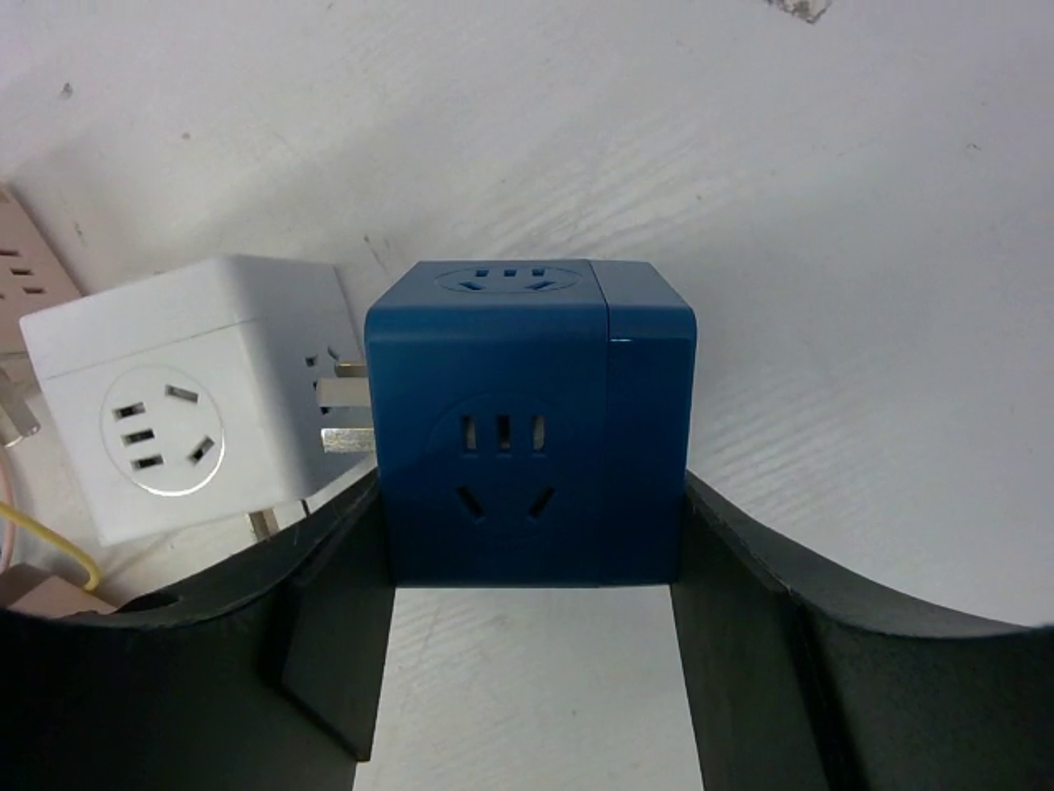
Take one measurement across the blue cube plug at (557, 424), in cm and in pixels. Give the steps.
Actual size ≈ 5.7 cm
Endpoints: (373, 424), (689, 424)
Size in the image = 689 - 373 = 316 px
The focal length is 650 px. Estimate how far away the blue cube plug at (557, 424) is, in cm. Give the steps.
Depth = focal length * actual size / size in the image = 650 * 5.7 / 316 = 11.7 cm
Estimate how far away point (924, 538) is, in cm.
19.6
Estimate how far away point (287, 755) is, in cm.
8.2
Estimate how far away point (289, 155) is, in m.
0.195
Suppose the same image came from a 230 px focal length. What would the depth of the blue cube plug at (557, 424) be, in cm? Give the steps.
Depth = focal length * actual size / size in the image = 230 * 5.7 / 316 = 4.1 cm
